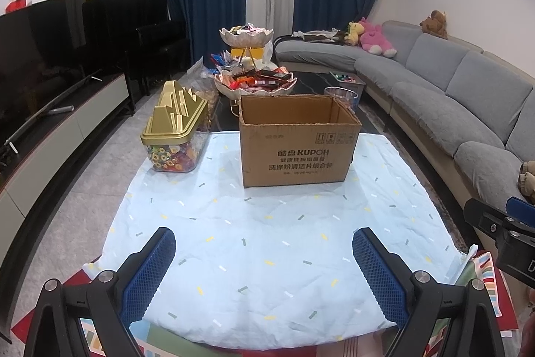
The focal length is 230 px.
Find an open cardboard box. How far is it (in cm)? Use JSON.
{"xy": [296, 152], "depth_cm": 43.3}
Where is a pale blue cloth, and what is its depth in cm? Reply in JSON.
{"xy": [267, 248], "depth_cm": 37.1}
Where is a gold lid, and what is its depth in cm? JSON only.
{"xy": [175, 133], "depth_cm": 45.7}
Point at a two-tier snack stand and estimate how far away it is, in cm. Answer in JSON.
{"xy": [246, 37], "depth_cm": 66.5}
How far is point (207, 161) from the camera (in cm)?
55.0
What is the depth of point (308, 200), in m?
0.460
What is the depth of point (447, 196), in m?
0.934
